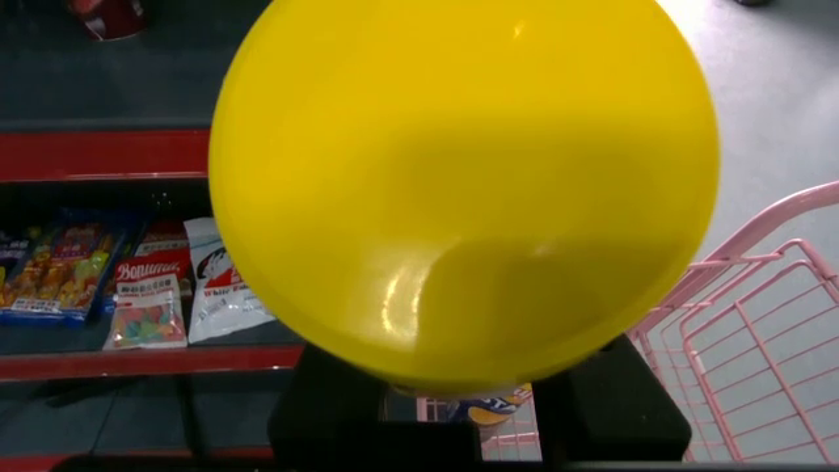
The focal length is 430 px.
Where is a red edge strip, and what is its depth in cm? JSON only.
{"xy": [114, 155], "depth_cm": 35.8}
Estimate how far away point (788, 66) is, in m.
2.128
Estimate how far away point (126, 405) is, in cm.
102.7
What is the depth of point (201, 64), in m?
0.416
